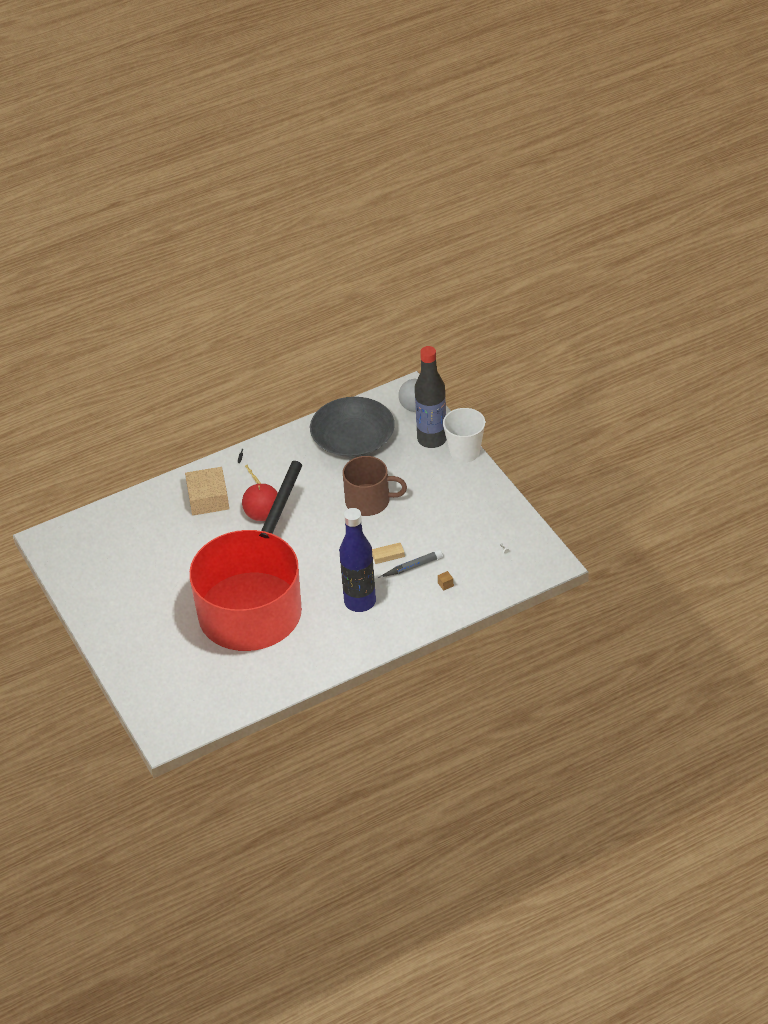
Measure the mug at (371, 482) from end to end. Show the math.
Real span ≈ 11.0 cm
Endpoints: (348, 508), (386, 466)
Apparent span = √((386 - 348)² + (508 - 466)²) = 57 px
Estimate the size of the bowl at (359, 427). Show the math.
Real span ≈ 16.8 cm
Endpoints: (310, 427), (394, 427)
Apparent span = 394 - 310 = 84 px
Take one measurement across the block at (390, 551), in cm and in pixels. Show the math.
Real span ≈ 5.9 cm
Endpoints: (373, 556), (403, 549)
Apparent span = √((403 - 373)² + (556 - 549)²) = 31 px
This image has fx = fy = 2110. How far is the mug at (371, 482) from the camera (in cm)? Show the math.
Depth = focal length · real span / apparent span = 2110 · 11.0 / 57 = 407.2 cm
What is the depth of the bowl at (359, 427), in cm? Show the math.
Depth = focal length · real span / apparent span = 2110 · 16.8 / 84 = 422.0 cm
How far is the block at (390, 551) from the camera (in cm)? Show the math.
Depth = focal length · real span / apparent span = 2110 · 5.9 / 31 = 401.6 cm
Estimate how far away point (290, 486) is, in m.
3.972
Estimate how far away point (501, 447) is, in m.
5.274
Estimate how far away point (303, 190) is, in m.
6.044
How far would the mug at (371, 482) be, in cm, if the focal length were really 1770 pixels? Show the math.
Depth = focal length · real span / apparent span = 1770 · 11.0 / 57 = 341.6 cm
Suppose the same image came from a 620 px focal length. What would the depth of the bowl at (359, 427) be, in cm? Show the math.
Depth = focal length · real span / apparent span = 620 · 16.8 / 84 = 124.0 cm
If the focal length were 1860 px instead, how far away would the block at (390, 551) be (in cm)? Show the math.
Depth = focal length · real span / apparent span = 1860 · 5.9 / 31 = 354.0 cm
